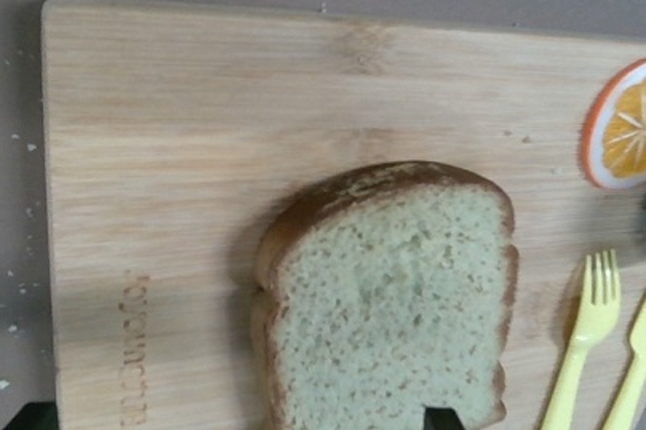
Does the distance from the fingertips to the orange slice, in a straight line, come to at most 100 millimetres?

No.

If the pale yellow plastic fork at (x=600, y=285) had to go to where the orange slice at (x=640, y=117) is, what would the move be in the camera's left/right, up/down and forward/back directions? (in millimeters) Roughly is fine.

right 0, up 74, back 33

